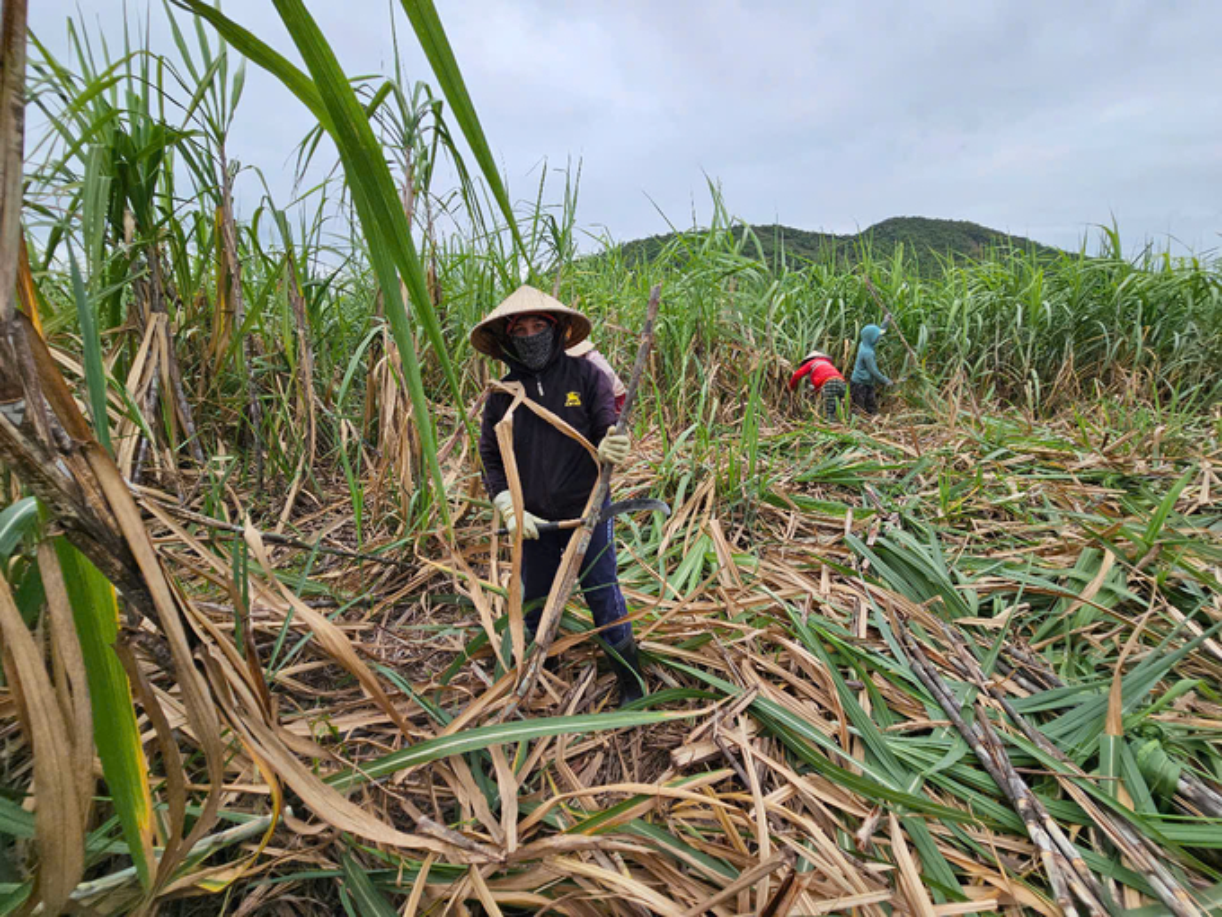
### depth from camera for the dark trousers at 590,579
Use meters.
2.48

### When you look at this photo, can you tell me which of the two, the machete or the jacket sleeve at 493,446, is positioned farther away from the camera that took it?
jacket sleeve

### Range to the conical straw hat at 523,306, in meters?
2.35

### How much farther than the point at 960,759 is the point at 550,365 from the camera, in meters?
0.62

